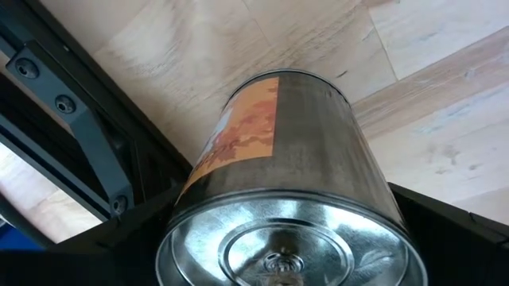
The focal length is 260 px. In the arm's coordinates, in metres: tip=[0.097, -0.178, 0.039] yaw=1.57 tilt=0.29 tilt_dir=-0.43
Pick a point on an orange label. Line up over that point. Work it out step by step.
Orange label: at (241, 140)
Going straight down, the gripper lands at: (280, 190)
Offset right in the picture ≈ -0.014 m
Offset up in the picture ≈ 0.033 m
Picture right, in the arm's axes = (cos(yaw), sin(yaw)) = (cos(1.57), sin(1.57)) = (0.001, 1.000)
Picture up, in the arm's axes = (-sin(yaw), cos(yaw)) = (-1.000, 0.001)
Move = offset right * picture right + offset up * picture up = -0.014 * (0.001, 1.000) + 0.033 * (-1.000, 0.001) = (-0.033, -0.014) m
Goal = tip + move = (0.097, -0.178) + (-0.033, -0.014) = (0.064, -0.192) m
Distance to move = sqrt((-0.033)^2 + (-0.014)^2) = 0.036 m
Lined up before moving (within 0.02 m)? 0.036 >= 0.02, so no
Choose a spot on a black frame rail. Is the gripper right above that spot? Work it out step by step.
Black frame rail: at (112, 161)
Going straight down, the gripper lands at: (280, 190)
Offset right in the picture ≈ -0.081 m
Offset up in the picture ≈ 0.003 m
Picture right, in the arm's axes = (cos(yaw), sin(yaw)) = (cos(1.57), sin(1.57)) = (0.001, 1.000)
Picture up, in the arm's axes = (-sin(yaw), cos(yaw)) = (-1.000, 0.001)
Move = offset right * picture right + offset up * picture up = -0.081 * (0.001, 1.000) + 0.003 * (-1.000, 0.001) = (-0.003, -0.081) m
Goal = tip + move = (0.097, -0.178) + (-0.003, -0.081) = (0.094, -0.259) m
Distance to move = sqrt((-0.003)^2 + (-0.081)^2) = 0.081 m
Lined up (within 0.02 m)? 0.081 >= 0.02, so no
